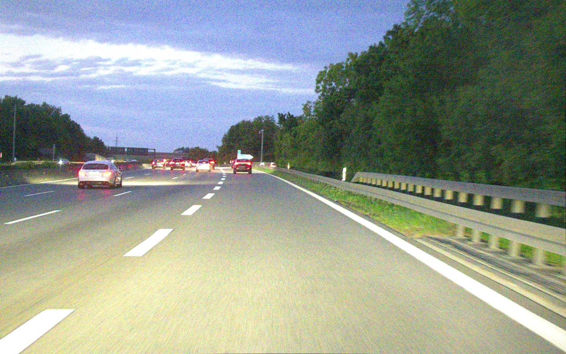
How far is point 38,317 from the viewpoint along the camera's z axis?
9.69 m

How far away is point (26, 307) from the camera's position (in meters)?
10.6

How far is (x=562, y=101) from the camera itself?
74.7ft

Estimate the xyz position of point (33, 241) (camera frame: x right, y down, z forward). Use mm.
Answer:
(-4593, 1249, 18711)

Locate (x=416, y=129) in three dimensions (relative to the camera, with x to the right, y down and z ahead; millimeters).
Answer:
(4781, -1546, 35743)

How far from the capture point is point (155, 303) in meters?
10.8

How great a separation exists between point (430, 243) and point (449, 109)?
1671 cm

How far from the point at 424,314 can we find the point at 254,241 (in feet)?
29.1

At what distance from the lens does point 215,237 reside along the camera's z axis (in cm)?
1965

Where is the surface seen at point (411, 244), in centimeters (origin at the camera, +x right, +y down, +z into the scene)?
(238, 128, 1845)

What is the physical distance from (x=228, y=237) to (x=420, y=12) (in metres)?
28.9

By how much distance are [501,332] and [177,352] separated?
2.98m

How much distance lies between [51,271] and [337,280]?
3978 millimetres

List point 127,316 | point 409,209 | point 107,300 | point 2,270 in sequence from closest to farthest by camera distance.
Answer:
point 127,316 → point 107,300 → point 2,270 → point 409,209

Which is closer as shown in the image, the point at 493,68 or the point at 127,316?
the point at 127,316

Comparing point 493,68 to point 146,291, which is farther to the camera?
point 493,68

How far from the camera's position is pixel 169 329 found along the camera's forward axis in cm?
908

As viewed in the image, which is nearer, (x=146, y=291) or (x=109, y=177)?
(x=146, y=291)

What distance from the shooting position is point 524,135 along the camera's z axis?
3221cm

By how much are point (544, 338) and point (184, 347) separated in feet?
10.2

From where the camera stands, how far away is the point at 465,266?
14.6 m

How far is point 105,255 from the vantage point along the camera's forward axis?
16.1 meters

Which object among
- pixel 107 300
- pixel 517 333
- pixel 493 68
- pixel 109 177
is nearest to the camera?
pixel 517 333
